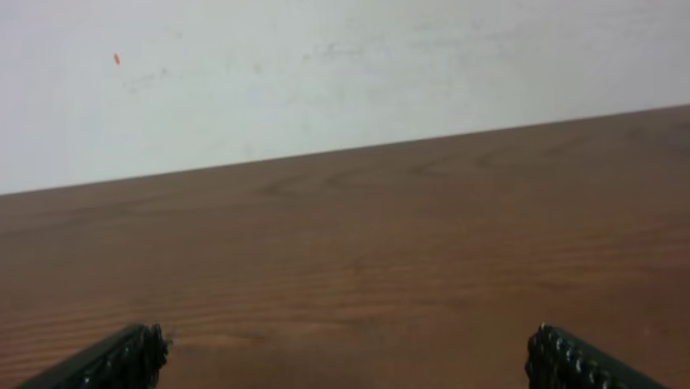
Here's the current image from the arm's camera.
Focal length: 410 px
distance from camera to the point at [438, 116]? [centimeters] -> 62.8 cm.
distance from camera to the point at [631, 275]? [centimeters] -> 34.0 cm.
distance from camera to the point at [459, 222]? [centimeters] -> 43.0 cm.
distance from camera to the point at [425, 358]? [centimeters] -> 28.7 cm.
